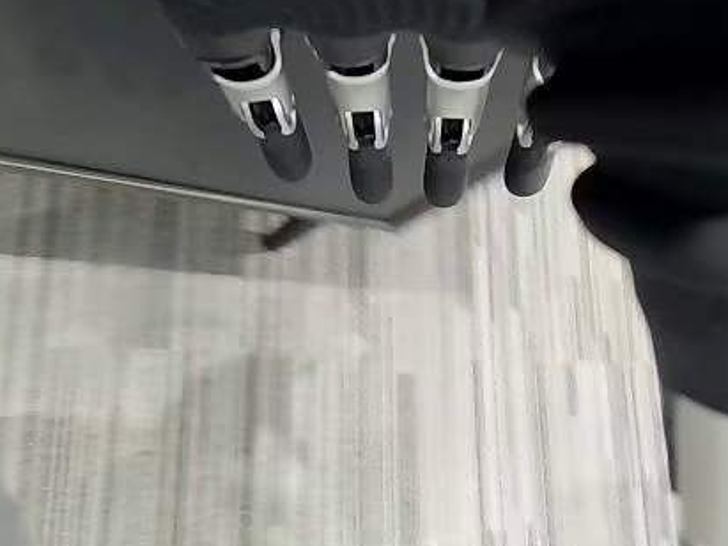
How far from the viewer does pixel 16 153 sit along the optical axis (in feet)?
1.199

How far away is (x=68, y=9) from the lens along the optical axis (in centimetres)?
25.3

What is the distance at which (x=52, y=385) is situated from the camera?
0.557 meters

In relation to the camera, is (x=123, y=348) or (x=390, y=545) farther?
(x=390, y=545)

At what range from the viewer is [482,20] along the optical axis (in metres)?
0.074

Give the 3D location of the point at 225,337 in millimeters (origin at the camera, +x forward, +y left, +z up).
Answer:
(636, 152, -72)

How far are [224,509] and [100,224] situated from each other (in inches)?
12.76

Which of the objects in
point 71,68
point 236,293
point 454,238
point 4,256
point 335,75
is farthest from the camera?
point 454,238

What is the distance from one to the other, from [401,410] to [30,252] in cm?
44.3

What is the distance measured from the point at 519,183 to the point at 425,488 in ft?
2.019

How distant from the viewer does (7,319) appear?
21.83 inches

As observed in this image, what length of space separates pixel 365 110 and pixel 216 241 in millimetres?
523

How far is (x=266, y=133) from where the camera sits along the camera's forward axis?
6.27 inches

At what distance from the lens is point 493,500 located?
0.758 m

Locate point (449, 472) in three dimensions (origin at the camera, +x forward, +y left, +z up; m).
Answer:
(0.735, -0.115, -0.268)

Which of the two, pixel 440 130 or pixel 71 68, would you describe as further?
pixel 71 68

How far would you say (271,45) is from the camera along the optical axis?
0.123 meters

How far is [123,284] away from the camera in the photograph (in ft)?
1.963

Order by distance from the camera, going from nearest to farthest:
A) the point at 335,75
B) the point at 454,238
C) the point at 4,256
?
the point at 335,75 → the point at 4,256 → the point at 454,238

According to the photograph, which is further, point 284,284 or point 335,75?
point 284,284

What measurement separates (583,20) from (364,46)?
67 mm

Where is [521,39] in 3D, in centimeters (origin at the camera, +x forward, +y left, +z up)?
(7.1, -2.1, 3.0)

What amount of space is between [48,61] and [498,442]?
696 millimetres
